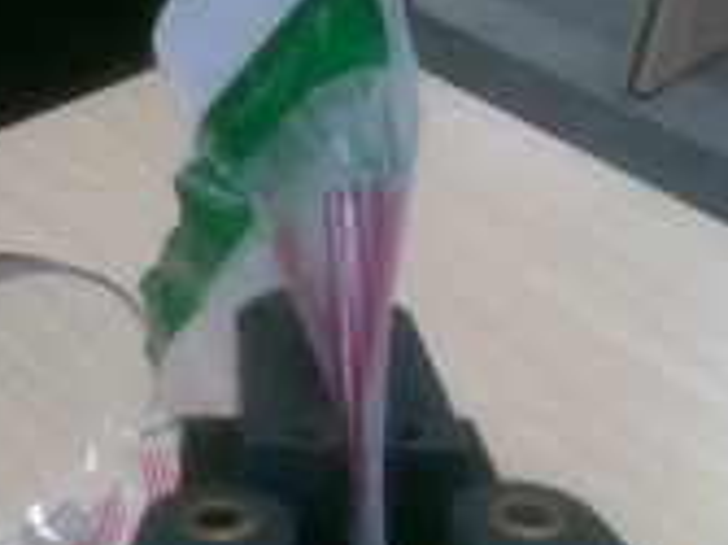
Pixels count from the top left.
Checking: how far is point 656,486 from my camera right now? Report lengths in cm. Looks like 39.8 cm.
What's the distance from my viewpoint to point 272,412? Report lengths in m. It's 0.084 m away.
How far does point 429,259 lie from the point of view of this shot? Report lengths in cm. It's 49.3 cm away.
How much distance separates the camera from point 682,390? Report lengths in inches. Its depth is about 17.3 in.
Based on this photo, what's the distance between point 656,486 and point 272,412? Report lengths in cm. Close to 34.5 cm.
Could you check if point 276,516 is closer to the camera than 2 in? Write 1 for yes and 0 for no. 0
